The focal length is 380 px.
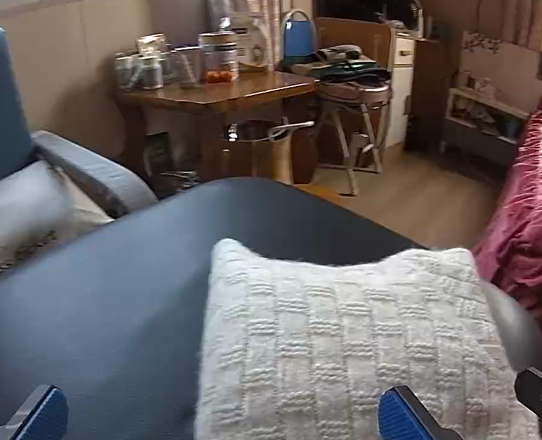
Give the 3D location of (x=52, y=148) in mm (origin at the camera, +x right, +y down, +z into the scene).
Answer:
(-497, -183, 756)

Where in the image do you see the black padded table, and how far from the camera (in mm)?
(77, 324), 315 mm

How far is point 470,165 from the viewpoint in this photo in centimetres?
215.3

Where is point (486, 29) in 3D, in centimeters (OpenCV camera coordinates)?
(145.1, -129.9, 195.0)

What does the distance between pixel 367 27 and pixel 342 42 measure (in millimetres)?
155

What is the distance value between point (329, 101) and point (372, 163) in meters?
0.513

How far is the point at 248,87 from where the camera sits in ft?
3.596

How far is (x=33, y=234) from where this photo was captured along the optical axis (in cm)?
61.4

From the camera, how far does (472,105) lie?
6.824ft

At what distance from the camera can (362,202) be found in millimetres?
1620

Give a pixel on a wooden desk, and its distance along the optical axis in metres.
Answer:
(217, 92), 1.023 metres

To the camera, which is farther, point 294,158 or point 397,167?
point 397,167

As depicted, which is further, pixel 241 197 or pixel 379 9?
pixel 379 9

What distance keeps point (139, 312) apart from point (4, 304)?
16.7 cm

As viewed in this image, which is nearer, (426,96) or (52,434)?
(52,434)

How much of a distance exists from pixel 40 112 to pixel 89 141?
21.0cm

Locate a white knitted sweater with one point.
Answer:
(345,385)

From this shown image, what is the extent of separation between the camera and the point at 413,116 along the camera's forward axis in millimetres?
2318

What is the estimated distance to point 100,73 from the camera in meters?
1.131

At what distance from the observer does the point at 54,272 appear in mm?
381
